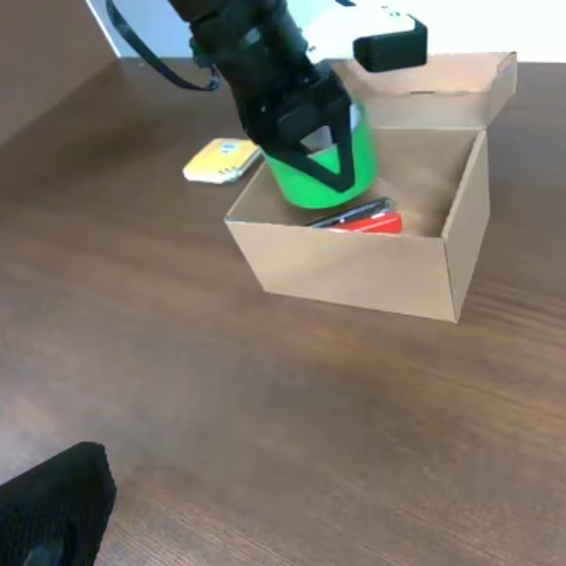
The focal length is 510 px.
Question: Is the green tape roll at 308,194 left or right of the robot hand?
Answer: Left.

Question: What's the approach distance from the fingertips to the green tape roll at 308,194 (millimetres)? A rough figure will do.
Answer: ~341 mm.

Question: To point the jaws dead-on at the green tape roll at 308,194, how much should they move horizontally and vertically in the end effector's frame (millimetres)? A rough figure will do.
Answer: Left 41 mm / down 39 mm.

